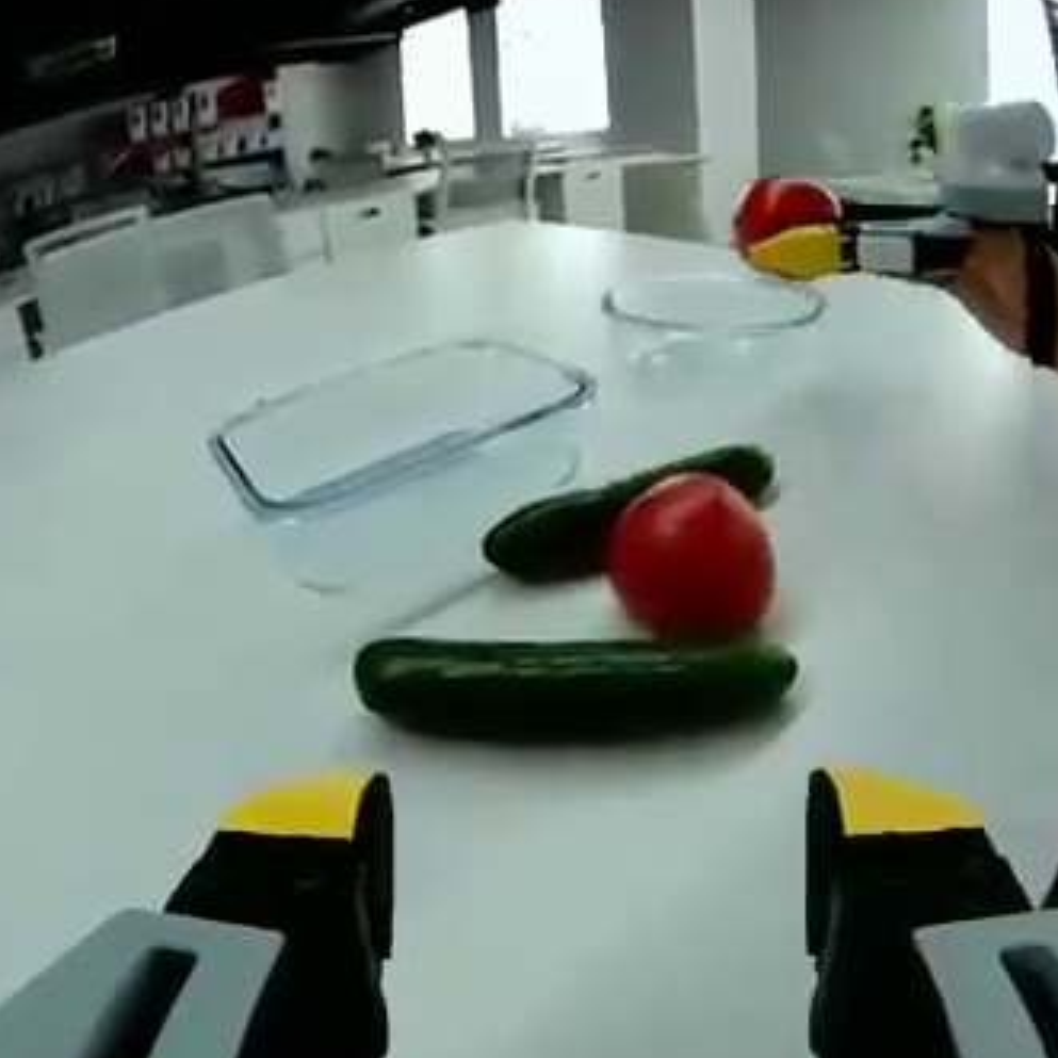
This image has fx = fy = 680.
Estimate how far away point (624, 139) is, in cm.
414.1
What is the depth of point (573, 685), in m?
0.215
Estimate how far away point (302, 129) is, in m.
5.927
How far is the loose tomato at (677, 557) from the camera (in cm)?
26.5
